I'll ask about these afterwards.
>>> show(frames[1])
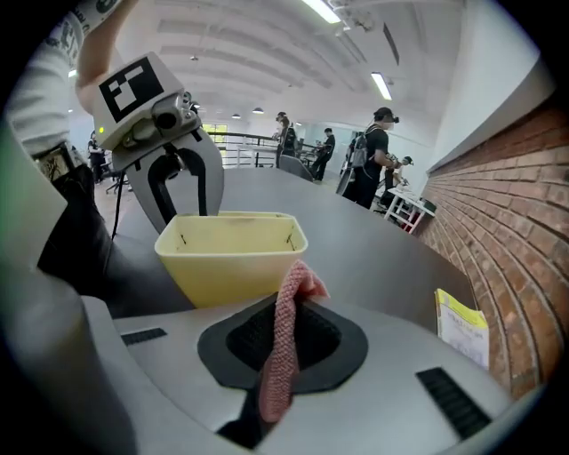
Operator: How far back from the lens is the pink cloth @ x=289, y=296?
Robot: 83 millimeters
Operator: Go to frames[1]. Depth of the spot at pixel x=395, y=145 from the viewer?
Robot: 3216 millimeters
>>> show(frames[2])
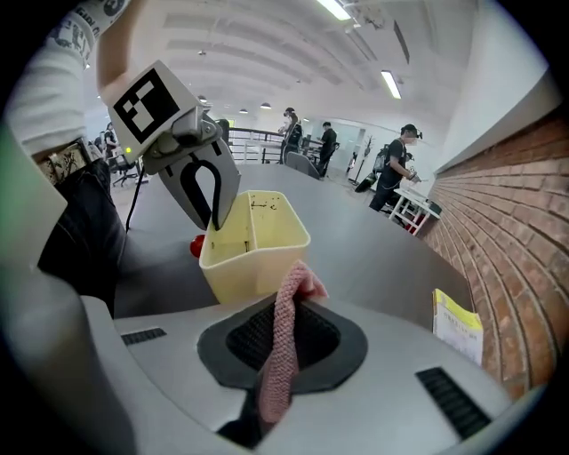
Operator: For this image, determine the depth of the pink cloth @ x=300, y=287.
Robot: 94 millimeters
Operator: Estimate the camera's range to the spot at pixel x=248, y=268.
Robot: 115 millimeters
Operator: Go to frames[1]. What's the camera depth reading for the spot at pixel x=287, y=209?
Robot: 396 millimeters
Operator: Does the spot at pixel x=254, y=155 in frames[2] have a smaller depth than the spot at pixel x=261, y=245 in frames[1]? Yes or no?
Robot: No
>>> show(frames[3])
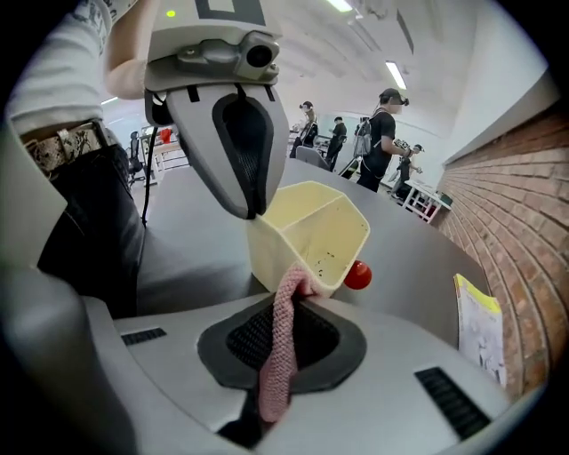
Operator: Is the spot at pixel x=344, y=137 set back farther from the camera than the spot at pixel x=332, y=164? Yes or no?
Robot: No
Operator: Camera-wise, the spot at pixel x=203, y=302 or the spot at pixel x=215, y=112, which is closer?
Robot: The spot at pixel x=215, y=112
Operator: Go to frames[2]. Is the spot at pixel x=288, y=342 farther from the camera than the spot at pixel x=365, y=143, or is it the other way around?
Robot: The spot at pixel x=365, y=143
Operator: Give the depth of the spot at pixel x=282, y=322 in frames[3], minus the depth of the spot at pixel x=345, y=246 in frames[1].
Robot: -221 millimeters
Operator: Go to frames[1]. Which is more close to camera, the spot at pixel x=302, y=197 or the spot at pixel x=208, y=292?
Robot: The spot at pixel x=208, y=292
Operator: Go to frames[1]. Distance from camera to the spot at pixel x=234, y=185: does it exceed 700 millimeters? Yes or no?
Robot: No
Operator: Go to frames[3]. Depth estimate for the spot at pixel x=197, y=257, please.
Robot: 179 millimeters
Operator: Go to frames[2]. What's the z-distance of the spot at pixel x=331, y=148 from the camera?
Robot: 2846 millimeters
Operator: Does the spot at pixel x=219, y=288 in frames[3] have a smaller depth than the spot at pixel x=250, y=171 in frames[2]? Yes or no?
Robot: Yes
